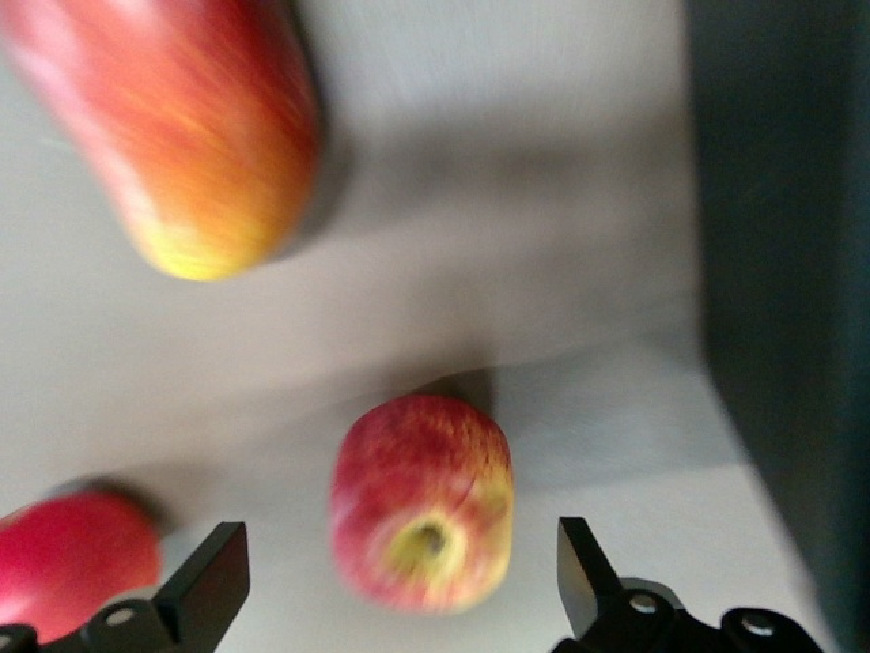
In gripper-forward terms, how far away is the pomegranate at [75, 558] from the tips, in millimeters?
Approximately 46 millimeters.

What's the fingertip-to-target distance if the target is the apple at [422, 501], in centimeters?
1.0 centimeters in a straight line.

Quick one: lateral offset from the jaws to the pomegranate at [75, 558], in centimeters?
Roughly 13.9 centimeters to the left.

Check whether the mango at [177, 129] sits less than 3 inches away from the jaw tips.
No.

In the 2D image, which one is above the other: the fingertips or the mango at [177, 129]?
In the 2D image, the mango at [177, 129] is above the fingertips.

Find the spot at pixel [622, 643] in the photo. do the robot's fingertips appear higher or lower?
In the photo, the robot's fingertips appear higher than the spot at pixel [622, 643].

